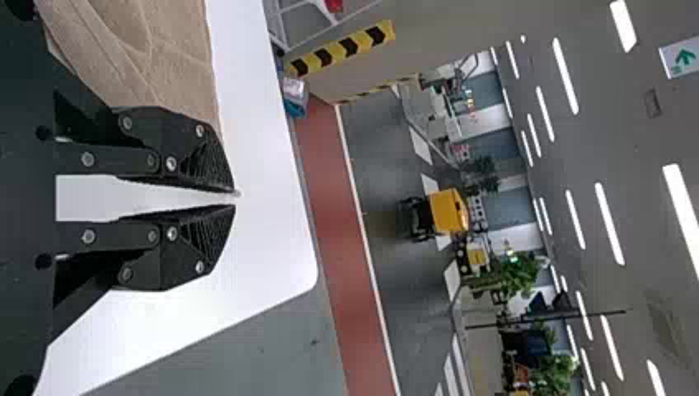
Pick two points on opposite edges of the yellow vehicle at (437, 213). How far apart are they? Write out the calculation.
Actual span ≈ 72.8 cm
Opposite edges: (413, 219), (466, 208)
Apparent span = sqrt((466 - 413)^2 + (219 - 208)^2) = 54 px
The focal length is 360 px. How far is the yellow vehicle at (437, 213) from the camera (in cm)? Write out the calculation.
Depth = focal length * actual span / apparent span = 360 * 72.8 / 54 = 485.3 cm
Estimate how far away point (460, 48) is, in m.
2.633
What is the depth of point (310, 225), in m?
2.344
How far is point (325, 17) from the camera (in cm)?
238.8
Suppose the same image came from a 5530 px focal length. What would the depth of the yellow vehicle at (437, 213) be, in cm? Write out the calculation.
Depth = focal length * actual span / apparent span = 5530 * 72.8 / 54 = 7455.3 cm
